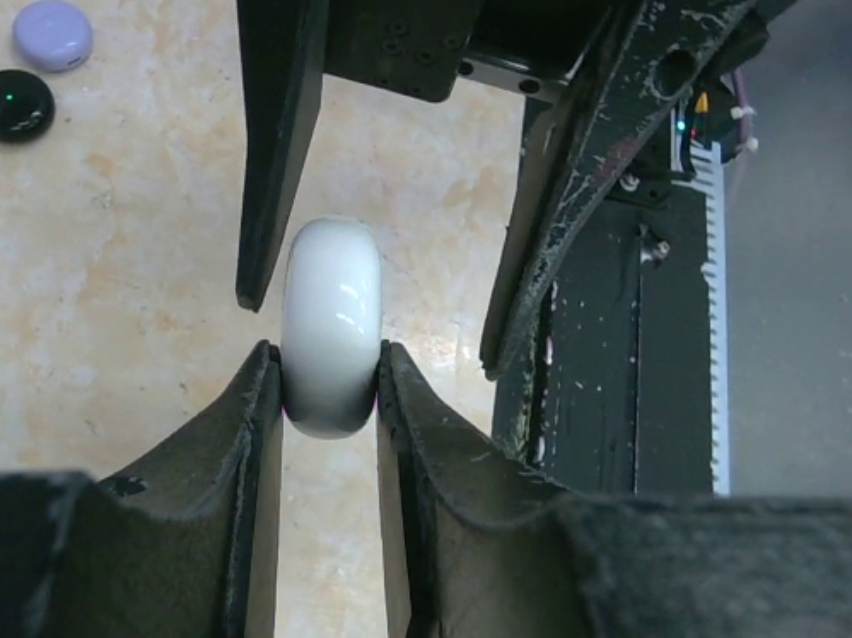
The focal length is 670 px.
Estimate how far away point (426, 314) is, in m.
0.425
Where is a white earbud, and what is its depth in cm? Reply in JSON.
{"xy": [330, 343], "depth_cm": 12.6}
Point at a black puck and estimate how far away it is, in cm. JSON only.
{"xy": [11, 99], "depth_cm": 40.4}
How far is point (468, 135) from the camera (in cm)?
47.8
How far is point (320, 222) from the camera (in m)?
0.143
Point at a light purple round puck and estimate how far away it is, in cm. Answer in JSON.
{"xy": [53, 34], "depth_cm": 42.6}
